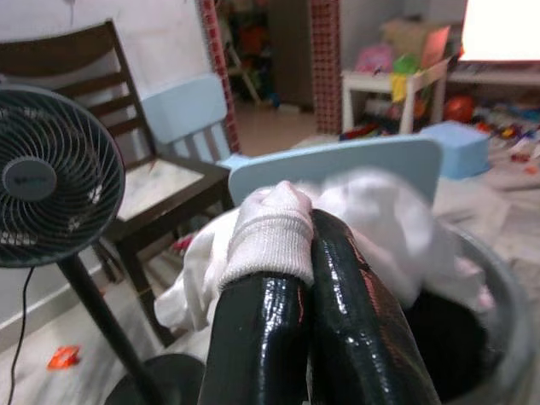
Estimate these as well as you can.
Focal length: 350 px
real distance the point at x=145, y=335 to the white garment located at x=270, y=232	1195 mm
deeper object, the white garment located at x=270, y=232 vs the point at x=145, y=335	the point at x=145, y=335
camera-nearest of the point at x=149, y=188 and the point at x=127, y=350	the point at x=127, y=350
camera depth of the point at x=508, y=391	303 mm
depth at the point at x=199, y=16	1356 mm
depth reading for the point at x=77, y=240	541 mm
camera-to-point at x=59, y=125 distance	501 mm
